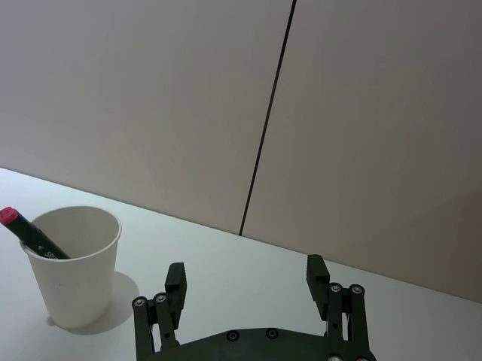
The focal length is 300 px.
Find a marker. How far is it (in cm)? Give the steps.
Pixel: (35, 240)
Opposite edges: (25, 244), (39, 229)
Apparent span = sqrt((39 - 25)^2 + (244 - 229)^2) = 21 px
True span ≈ 1.7 cm
Distance from the camera = focal length * true span / apparent span = 300 * 1.7 / 21 = 24.3 cm
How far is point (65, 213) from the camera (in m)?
0.321
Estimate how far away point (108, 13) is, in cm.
40.7
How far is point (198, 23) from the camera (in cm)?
38.9
